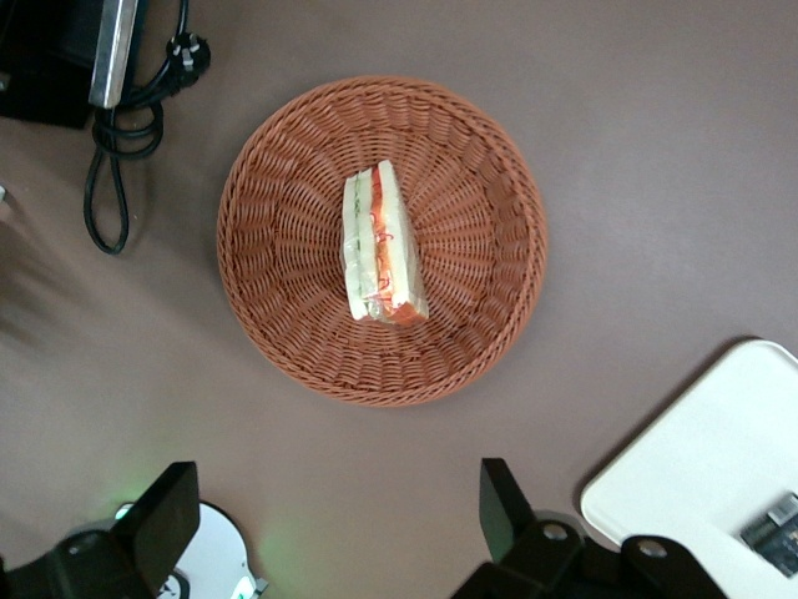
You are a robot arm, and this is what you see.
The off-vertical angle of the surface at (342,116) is 30°.
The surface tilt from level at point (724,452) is 1°.
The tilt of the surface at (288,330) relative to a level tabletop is 59°.
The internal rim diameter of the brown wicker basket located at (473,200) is 272 mm.
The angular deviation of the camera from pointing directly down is 15°.
